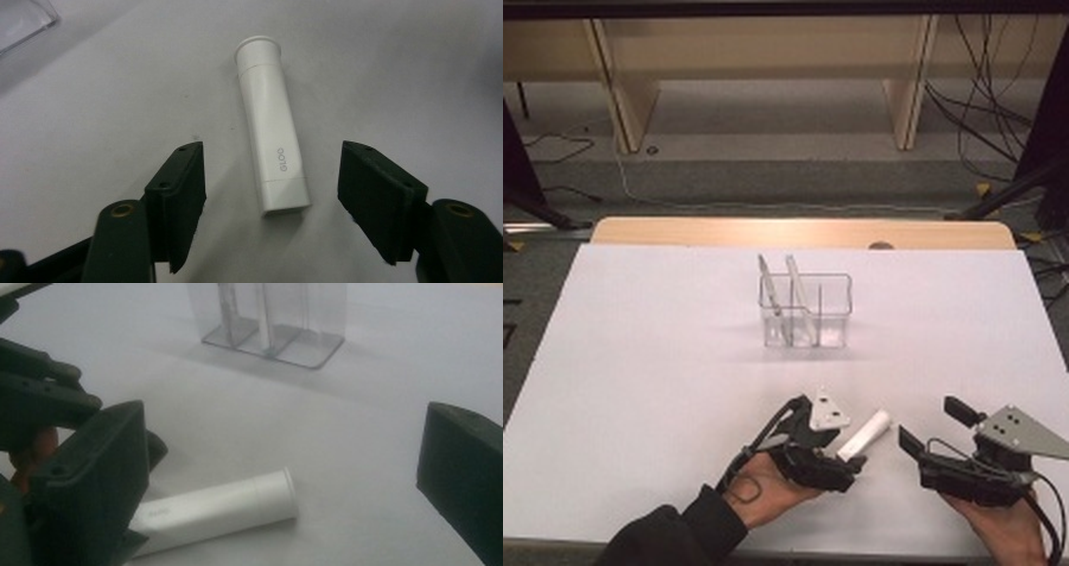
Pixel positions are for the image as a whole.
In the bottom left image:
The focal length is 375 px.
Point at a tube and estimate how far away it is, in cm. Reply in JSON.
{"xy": [220, 508], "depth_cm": 18.1}
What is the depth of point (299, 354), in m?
0.299
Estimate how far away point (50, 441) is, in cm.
18.7
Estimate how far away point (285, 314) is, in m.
0.283
